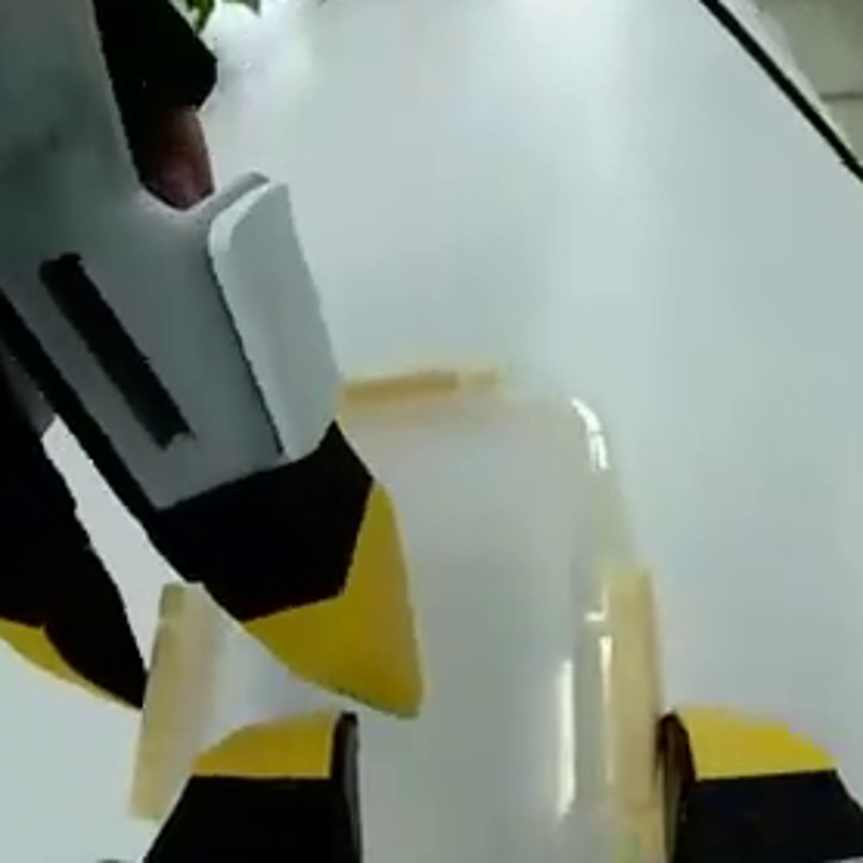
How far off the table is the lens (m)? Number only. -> 0.205
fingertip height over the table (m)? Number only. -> 0.076
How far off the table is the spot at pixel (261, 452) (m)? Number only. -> 0.147
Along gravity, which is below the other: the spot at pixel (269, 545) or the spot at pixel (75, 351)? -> spot at pixel (269, 545)
